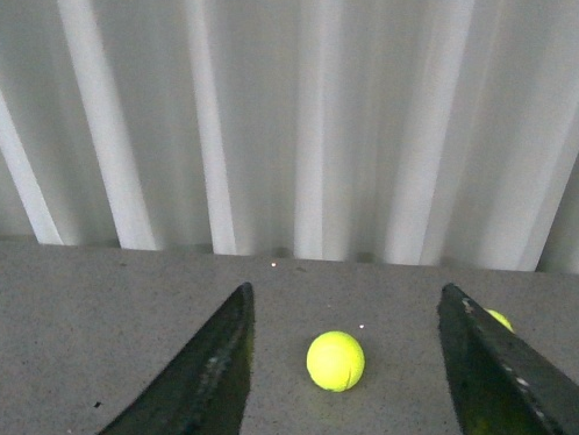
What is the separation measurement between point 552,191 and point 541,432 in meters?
0.674

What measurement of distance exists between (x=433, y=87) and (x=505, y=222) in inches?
9.62

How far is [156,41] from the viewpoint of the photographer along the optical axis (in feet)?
1.903

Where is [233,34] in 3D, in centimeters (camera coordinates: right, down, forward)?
(-6.9, -22.5, 56.4)

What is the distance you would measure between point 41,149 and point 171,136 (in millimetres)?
198

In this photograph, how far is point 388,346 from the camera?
0.604m

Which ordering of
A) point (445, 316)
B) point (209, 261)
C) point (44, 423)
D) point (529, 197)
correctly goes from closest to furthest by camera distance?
point (445, 316)
point (44, 423)
point (529, 197)
point (209, 261)

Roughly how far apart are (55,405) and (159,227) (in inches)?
11.88

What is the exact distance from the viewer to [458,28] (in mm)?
541

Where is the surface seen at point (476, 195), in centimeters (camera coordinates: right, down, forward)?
(27.6, -3.2, 67.7)

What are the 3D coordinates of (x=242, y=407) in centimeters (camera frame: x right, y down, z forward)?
(-0.9, 3.8, 9.4)

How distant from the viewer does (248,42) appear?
574mm

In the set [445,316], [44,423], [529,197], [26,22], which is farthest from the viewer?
[529,197]

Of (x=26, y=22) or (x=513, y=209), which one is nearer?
(x=26, y=22)

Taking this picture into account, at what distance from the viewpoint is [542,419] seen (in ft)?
0.209

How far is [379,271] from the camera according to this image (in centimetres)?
73.8

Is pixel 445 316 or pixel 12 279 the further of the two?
pixel 12 279

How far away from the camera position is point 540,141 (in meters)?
0.614

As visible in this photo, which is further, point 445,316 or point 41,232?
point 41,232

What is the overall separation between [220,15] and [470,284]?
52.8 cm

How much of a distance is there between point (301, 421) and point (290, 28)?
456 millimetres

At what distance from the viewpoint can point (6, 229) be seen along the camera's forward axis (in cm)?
78.5

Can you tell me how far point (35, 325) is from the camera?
63.2 cm
